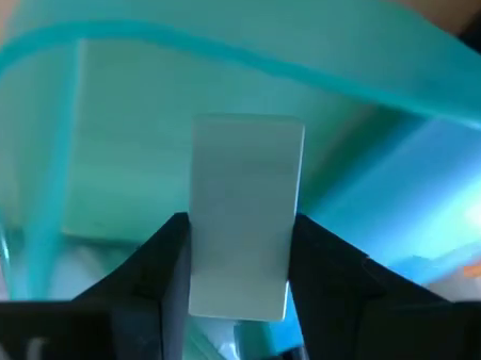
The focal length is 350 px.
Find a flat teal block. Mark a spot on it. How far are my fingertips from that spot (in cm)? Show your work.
Where the fingertips would meet: pixel (241, 228), depth ≈ 10.9 cm
Flat teal block: pixel (246, 207), depth ≈ 8.9 cm
Forward = object depth - fingertip depth = 8.9 - 10.9 = -2.0 cm
Right of the fingertips ≈ 0.0 cm
Down from the fingertips ≈ -0.9 cm
Straight-line distance = √(forward² + right² + down²) = √((-2.0)² + 0.0² + (-0.9)²) = 2.2 cm
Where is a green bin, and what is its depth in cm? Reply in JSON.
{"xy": [80, 136], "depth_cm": 14.1}
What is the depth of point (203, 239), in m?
0.092
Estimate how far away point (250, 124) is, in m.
0.084
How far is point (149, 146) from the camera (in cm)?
14.7
